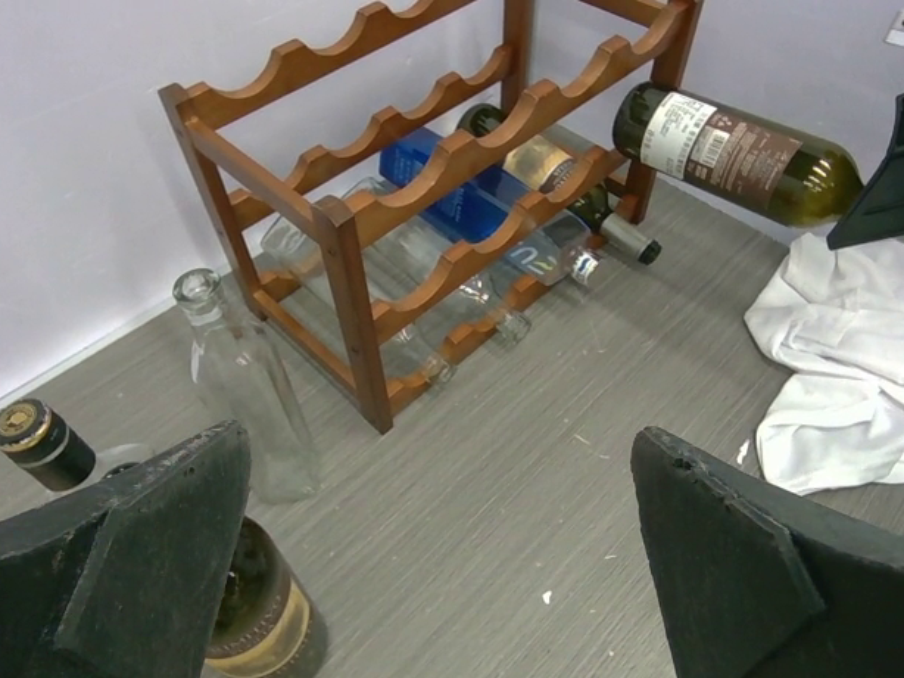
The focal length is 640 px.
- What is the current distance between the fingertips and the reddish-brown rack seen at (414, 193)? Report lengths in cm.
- 33.6cm
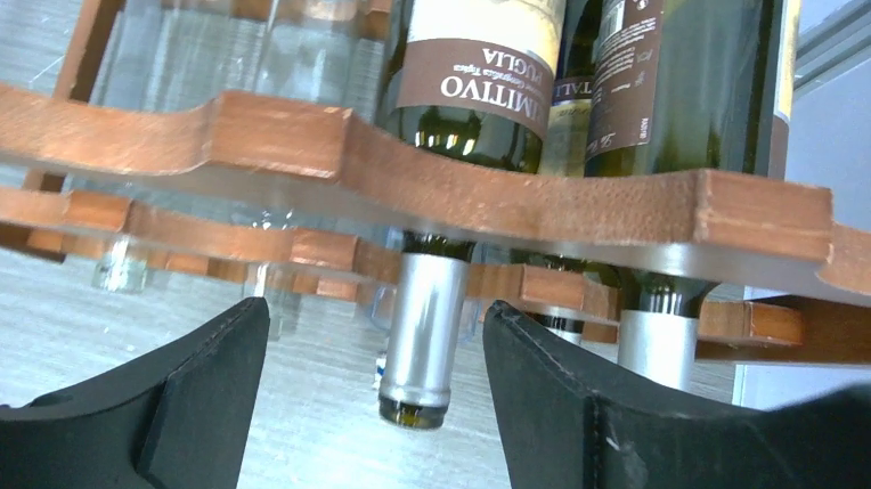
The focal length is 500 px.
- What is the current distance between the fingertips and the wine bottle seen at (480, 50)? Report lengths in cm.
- 10.1cm
